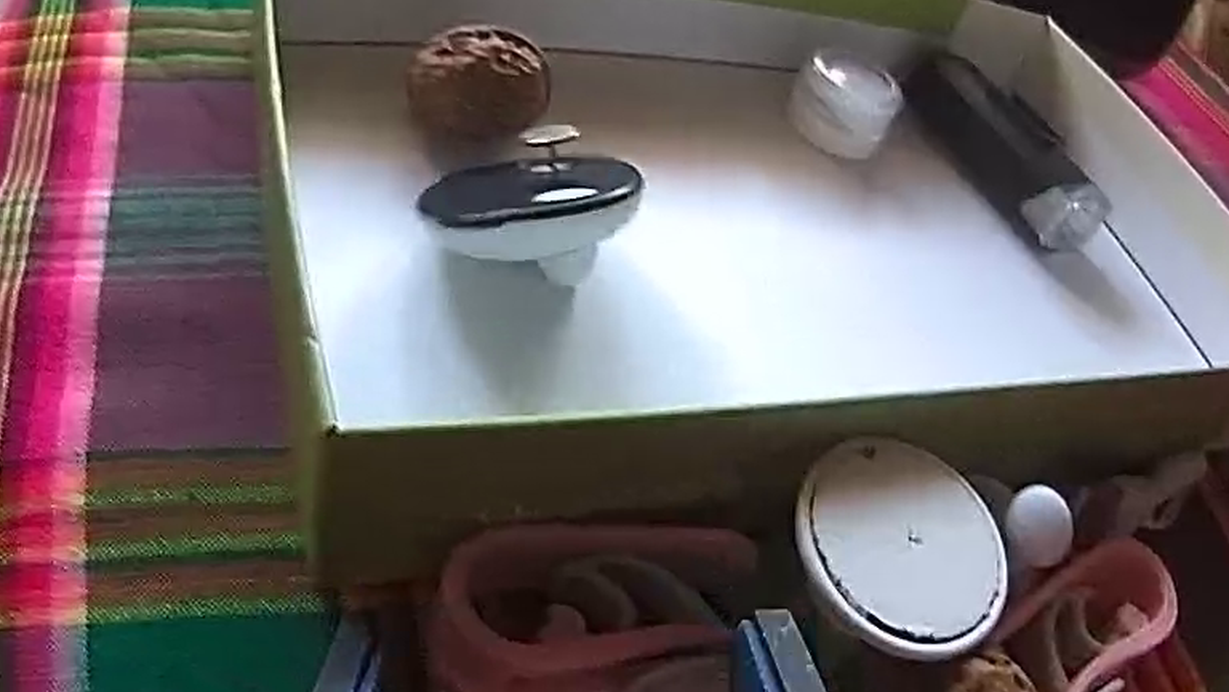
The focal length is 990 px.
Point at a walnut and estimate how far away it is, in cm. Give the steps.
Pixel: (477, 80)
Opposite edges: (405, 88), (551, 88)
Span in the image = 551 - 405 = 146 px
Real span ≈ 3.0 cm
Distance from the camera = focal length · real span / span in the image = 990 · 3.0 / 146 = 20.3 cm
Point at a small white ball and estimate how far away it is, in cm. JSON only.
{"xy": [1040, 526], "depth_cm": 13.7}
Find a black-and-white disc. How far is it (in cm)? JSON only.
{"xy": [533, 205], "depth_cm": 16.4}
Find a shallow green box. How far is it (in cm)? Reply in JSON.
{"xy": [565, 494], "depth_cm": 12.8}
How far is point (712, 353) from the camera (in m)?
0.18
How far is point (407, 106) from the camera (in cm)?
21.1
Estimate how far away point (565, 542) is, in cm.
13.0
